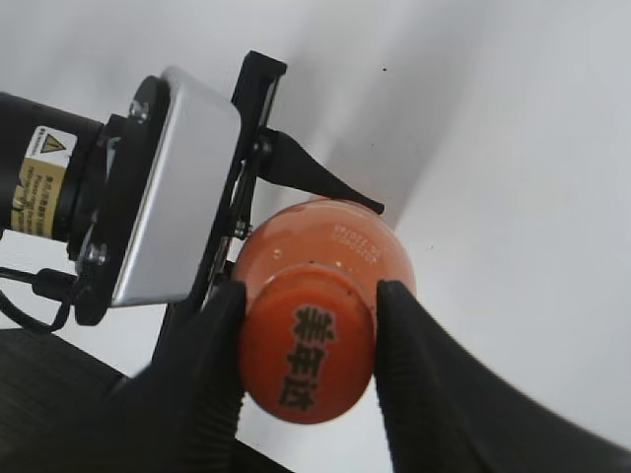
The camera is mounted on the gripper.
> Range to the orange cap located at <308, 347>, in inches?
3.9 in
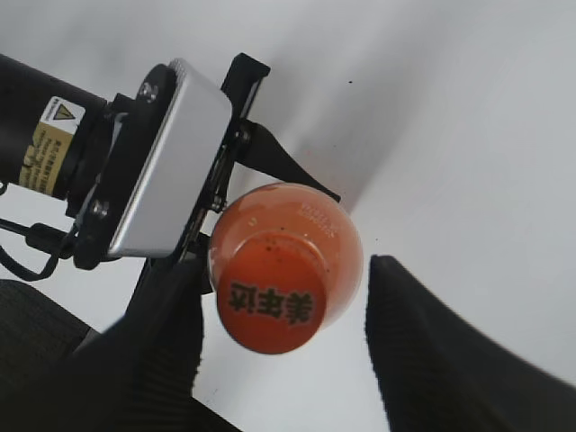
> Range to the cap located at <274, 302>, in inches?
4.5 in
